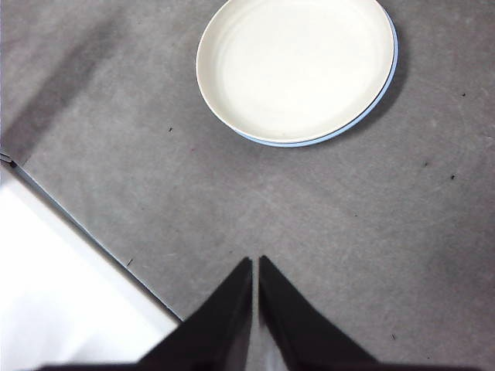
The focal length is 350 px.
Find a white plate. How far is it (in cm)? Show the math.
Location: (289, 69)
Edge pixels: (196, 71), (390, 71)
Size in the image = 390 - 196 = 194 px
Physical size ≈ 20.0 cm
Depth = focal length · physical size / size in the image = 350 · 20.0 / 194 = 36.1 cm
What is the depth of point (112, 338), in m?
0.356
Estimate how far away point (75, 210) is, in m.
0.418
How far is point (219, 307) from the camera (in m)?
0.086
